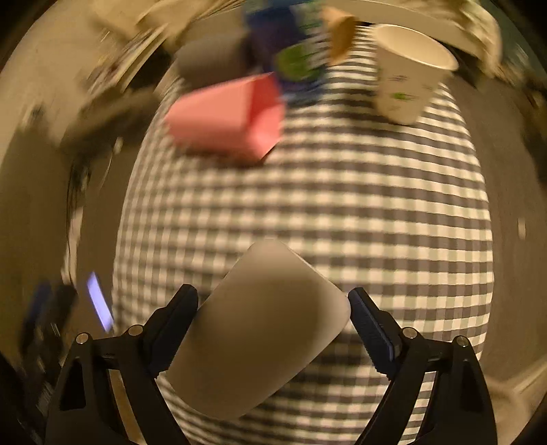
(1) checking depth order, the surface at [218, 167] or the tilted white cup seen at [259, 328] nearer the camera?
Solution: The tilted white cup seen at [259, 328].
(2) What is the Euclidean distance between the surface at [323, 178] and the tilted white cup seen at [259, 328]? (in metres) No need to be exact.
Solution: 0.12 metres.
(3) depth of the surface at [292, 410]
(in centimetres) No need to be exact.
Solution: 12 centimetres.
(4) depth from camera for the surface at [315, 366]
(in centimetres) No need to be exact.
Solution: 13 centimetres.
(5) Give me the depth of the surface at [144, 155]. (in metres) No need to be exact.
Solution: 0.21 metres.
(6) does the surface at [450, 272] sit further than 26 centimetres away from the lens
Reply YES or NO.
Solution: NO.
